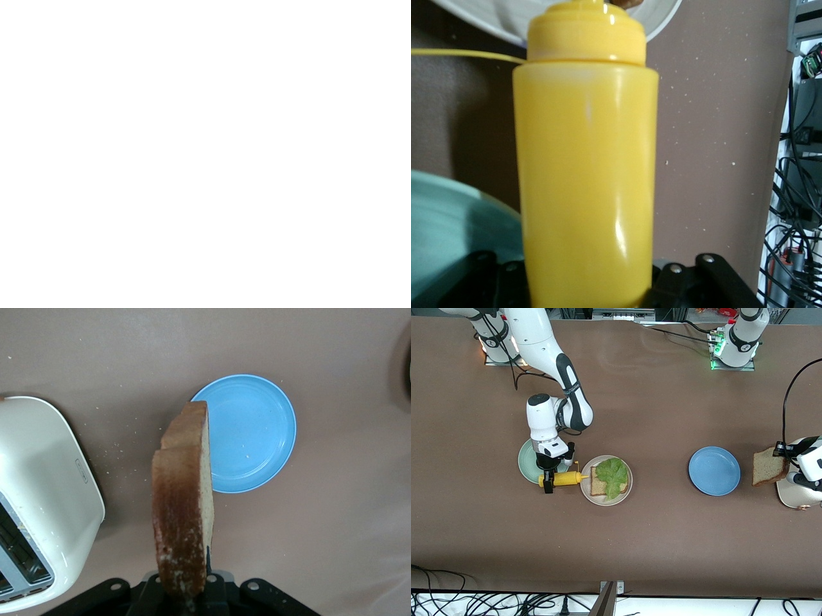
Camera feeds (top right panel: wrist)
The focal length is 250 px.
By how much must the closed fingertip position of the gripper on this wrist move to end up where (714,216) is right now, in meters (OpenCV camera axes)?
(0.120, 0.010, 0.118)

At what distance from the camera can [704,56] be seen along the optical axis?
0.226 m

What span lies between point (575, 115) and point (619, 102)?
0.045 ft

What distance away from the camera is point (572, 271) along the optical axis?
7.8 cm

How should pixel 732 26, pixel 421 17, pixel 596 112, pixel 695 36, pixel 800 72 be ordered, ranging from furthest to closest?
pixel 800 72 > pixel 732 26 > pixel 695 36 > pixel 421 17 > pixel 596 112

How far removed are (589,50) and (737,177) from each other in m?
0.287

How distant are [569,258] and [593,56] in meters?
0.063

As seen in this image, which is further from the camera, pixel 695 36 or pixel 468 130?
pixel 695 36

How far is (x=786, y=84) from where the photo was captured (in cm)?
37.1

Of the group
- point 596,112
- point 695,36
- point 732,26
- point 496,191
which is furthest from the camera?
point 732,26

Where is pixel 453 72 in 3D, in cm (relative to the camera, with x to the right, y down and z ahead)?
(-7.0, -3.5, 10.5)

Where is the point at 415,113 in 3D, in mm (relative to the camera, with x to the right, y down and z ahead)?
(-81, -17, 99)

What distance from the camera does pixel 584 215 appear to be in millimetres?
76

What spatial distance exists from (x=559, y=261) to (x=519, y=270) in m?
0.034

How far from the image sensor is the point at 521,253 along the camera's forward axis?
0.396ft

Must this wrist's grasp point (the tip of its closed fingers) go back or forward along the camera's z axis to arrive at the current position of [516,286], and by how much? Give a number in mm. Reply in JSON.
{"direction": "back", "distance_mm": 71}

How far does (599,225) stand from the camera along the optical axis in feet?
0.255

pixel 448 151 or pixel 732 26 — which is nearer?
pixel 448 151

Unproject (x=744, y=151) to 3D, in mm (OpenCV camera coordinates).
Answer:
(159, -4, 310)

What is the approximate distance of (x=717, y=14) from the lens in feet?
0.757

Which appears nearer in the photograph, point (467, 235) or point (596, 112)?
point (596, 112)

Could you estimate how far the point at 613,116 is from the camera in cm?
7.5

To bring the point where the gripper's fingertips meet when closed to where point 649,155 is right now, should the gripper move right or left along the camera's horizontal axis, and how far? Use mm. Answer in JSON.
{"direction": "right", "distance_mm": 22}

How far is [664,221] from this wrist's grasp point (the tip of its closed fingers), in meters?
0.078

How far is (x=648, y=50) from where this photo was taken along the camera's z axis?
0.591 ft

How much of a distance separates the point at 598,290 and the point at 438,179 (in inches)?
2.88
